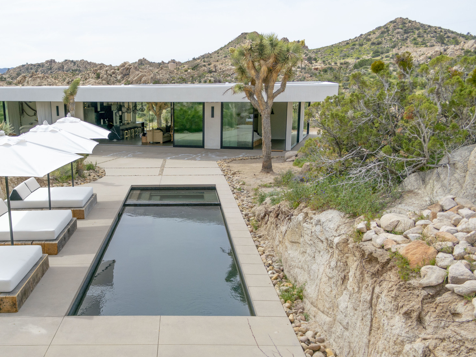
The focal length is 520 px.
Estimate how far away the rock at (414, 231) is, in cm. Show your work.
Endpoints: (403, 232), (423, 229)
Real size ~ 26.3 cm
Apparent size = sqrt((423 - 403)**2 + (232 - 229)**2) = 20 px
Distance from the camera = focal length * real size / apparent size = 520 * 26.3 / 20 = 683.8 cm
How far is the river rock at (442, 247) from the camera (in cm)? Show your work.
Endpoints: (432, 245), (453, 248)
Real size ~ 25.0 cm
Apparent size = sqrt((453 - 432)**2 + (248 - 245)**2) = 21 px
Distance from the camera = focal length * real size / apparent size = 520 * 25.0 / 21 = 619.0 cm
